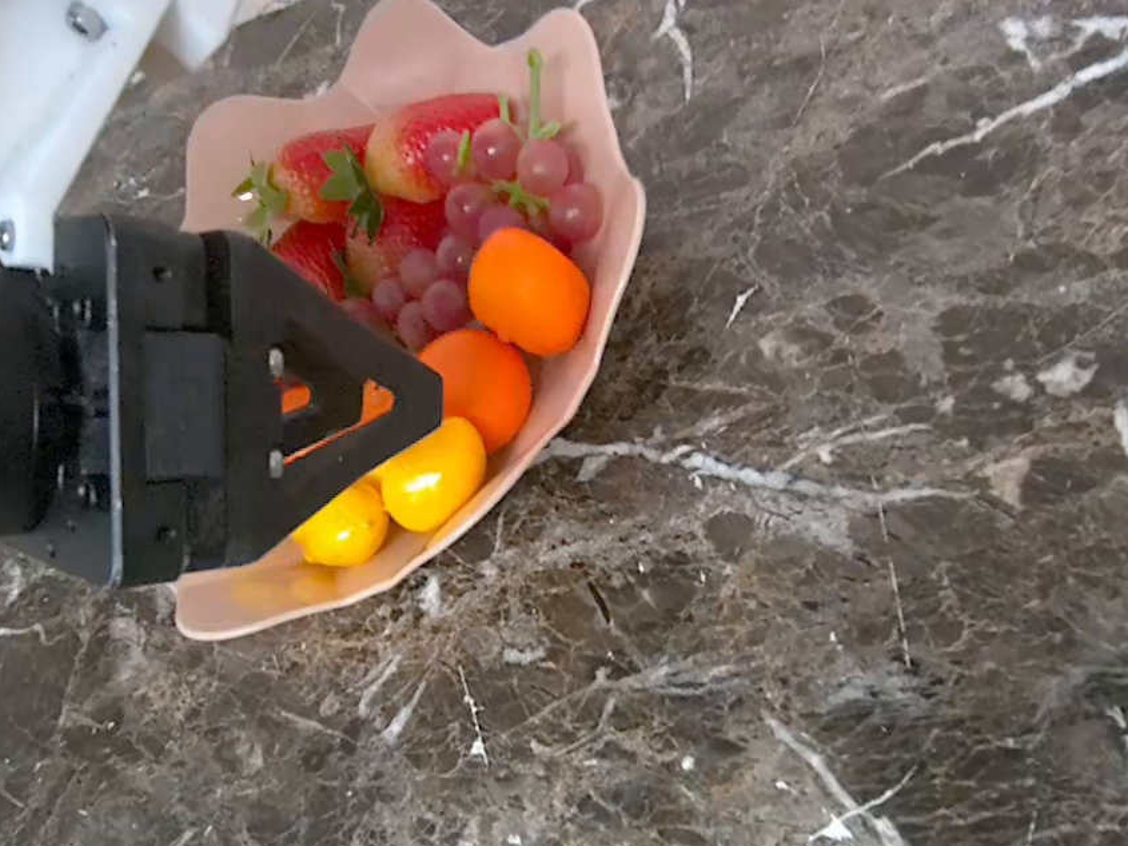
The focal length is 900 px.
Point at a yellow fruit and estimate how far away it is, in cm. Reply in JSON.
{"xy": [427, 482], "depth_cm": 28.4}
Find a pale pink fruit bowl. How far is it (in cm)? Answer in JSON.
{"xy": [410, 59], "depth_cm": 37.6}
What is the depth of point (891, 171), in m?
0.326
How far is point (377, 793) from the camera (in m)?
0.311
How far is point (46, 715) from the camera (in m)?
0.390
